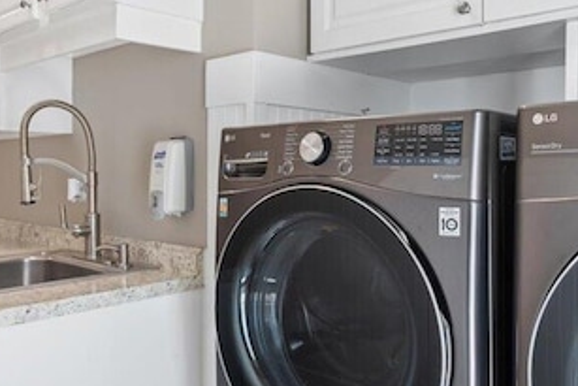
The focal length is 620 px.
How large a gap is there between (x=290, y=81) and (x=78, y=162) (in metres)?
1.08

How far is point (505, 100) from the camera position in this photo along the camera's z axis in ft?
5.89

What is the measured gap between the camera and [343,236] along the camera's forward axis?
1.16 metres

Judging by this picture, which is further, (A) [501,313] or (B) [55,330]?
(B) [55,330]

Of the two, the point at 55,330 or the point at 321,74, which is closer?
the point at 55,330

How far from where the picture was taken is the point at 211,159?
5.57 ft

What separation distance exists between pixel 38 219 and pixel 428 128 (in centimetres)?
206

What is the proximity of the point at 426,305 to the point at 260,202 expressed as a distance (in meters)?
0.41

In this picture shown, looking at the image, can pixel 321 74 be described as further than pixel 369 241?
Yes

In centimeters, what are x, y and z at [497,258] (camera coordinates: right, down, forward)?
(33, 10, 99)

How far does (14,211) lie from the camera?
9.31ft

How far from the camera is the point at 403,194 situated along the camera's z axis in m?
1.05

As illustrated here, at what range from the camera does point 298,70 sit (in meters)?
1.69

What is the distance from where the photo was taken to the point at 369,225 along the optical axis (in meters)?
1.09

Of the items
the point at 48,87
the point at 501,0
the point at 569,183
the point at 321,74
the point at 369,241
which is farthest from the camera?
the point at 48,87

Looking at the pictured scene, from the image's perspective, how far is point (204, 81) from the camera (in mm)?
1753

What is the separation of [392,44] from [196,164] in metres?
0.65

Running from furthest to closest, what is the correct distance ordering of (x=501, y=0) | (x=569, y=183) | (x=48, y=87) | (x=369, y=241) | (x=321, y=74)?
(x=48, y=87) > (x=321, y=74) > (x=501, y=0) > (x=369, y=241) > (x=569, y=183)

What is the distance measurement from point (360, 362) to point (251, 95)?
2.43 feet

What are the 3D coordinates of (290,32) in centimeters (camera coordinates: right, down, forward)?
(0, -45, 170)

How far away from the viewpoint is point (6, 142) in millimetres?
2890

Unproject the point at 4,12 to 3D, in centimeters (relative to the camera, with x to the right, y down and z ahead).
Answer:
(-100, -64, 212)

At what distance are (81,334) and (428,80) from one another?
1282 mm
